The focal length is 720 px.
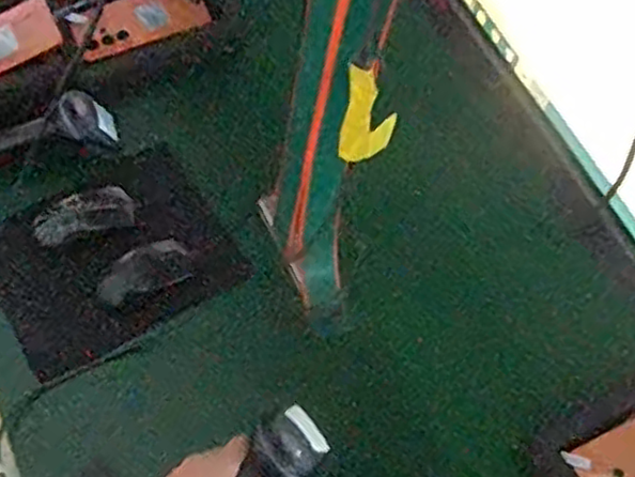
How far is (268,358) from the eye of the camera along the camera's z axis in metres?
0.739

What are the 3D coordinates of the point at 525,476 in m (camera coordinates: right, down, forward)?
(0.204, 0.236, 0.724)

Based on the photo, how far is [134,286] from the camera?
75.2 cm

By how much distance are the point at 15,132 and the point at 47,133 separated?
0.048m

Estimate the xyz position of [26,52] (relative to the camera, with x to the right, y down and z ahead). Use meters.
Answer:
(-0.333, -0.211, 0.817)

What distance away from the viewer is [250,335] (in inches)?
29.36

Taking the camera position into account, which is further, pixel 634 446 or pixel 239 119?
pixel 239 119

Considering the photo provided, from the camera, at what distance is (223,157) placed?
32.36 inches

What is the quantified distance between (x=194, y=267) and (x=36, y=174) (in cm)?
20.4

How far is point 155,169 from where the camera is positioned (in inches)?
31.23

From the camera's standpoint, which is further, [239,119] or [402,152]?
[239,119]

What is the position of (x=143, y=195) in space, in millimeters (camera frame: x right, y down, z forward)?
(-190, -47, 780)

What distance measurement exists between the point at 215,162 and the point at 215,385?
0.254 meters

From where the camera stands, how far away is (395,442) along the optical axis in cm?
71.7

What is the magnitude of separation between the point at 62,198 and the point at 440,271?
40.4 centimetres

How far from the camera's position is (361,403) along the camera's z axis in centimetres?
72.4

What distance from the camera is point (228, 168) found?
2.675ft

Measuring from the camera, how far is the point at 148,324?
0.743 m

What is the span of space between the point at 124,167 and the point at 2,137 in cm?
14.8

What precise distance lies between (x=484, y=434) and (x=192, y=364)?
30.3 centimetres
